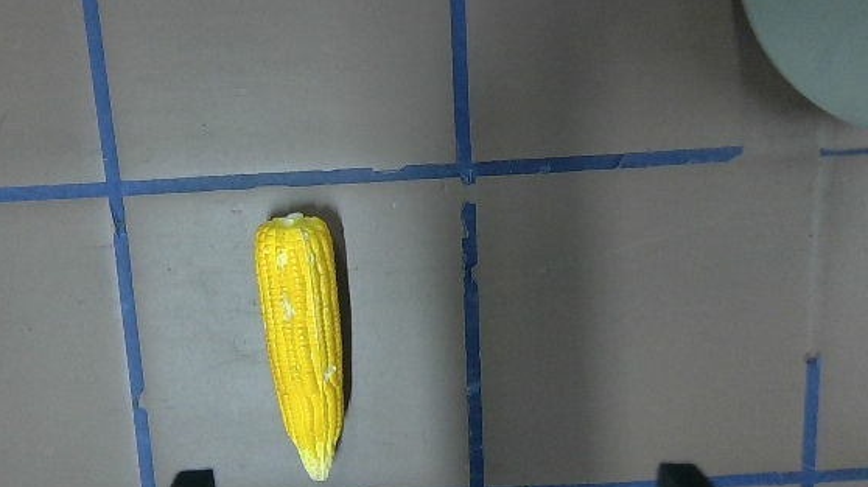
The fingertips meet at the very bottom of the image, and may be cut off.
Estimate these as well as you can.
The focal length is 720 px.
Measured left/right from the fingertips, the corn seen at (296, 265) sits 62mm to the left.
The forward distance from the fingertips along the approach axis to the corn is 291mm.
